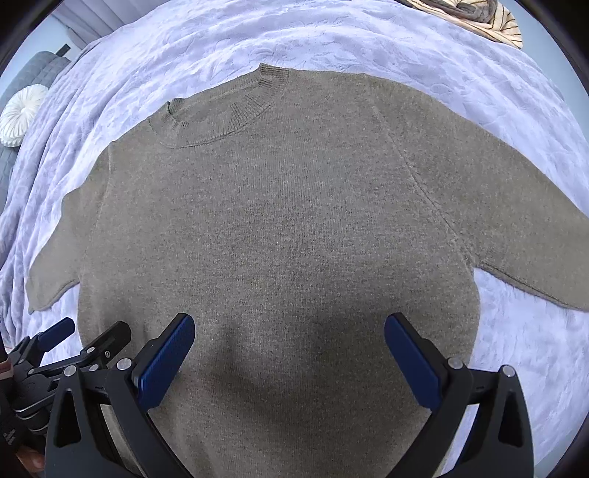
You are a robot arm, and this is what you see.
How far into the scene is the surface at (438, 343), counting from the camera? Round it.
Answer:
~12 cm.
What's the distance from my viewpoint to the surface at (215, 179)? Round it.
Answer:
~18 cm.
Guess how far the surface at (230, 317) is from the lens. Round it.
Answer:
~15 cm.
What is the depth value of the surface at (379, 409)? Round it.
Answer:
~12 cm.
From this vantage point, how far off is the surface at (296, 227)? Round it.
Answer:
~15 cm.
